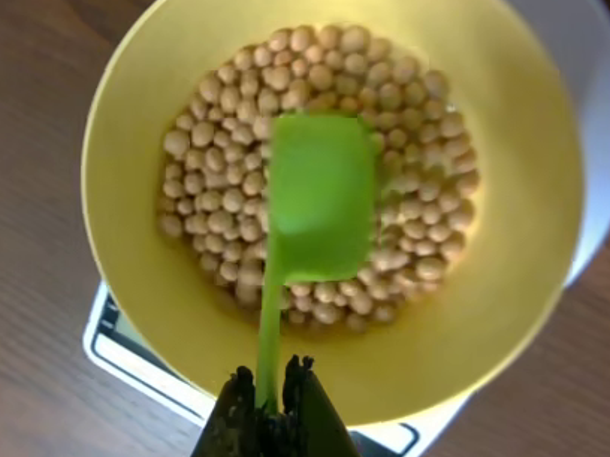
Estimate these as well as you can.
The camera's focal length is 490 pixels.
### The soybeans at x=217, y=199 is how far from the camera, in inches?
6.0 in

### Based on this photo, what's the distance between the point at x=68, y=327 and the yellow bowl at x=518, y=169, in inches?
8.3 in

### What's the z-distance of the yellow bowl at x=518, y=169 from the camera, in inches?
5.3 in

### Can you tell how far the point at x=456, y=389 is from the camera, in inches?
4.9 in

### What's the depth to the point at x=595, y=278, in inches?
7.5 in

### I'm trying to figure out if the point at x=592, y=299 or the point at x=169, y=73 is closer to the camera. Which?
the point at x=169, y=73

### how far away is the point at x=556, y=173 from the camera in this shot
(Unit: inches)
4.9 in

